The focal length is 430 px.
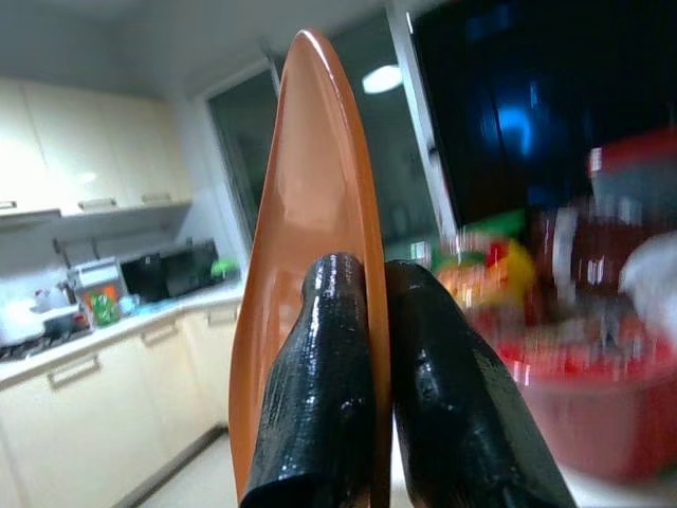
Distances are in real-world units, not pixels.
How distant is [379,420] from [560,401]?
28.1 cm

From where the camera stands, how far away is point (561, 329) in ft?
1.230

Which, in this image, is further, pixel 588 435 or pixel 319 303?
pixel 588 435

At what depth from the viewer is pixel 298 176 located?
6.44 inches

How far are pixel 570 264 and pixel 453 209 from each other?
19.7 centimetres

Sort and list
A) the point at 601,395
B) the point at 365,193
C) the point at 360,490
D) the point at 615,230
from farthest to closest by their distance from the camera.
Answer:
1. the point at 615,230
2. the point at 601,395
3. the point at 365,193
4. the point at 360,490

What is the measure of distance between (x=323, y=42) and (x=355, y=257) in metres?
0.059

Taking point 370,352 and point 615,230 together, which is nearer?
point 370,352

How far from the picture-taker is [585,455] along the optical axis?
0.291 m

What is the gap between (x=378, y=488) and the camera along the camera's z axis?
0.061 metres

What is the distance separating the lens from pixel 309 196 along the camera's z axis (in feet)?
0.509

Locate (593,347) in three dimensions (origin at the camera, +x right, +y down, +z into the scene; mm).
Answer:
(196, 75, 321)

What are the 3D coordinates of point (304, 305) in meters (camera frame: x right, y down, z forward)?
(-0.006, 0.010, 0.074)

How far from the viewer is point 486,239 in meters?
0.480

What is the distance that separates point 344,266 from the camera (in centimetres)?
7.9

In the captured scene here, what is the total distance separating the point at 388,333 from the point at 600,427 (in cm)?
28.7

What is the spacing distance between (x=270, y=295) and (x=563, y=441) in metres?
0.238

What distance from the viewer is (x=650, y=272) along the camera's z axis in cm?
30.2

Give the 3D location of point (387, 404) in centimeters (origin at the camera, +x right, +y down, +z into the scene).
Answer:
(0.8, 2.4, 6.5)

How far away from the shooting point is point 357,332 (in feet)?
0.212

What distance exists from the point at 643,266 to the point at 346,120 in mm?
319

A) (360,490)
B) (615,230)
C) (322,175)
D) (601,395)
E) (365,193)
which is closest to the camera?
(360,490)

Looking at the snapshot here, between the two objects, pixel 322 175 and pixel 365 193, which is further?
pixel 322 175
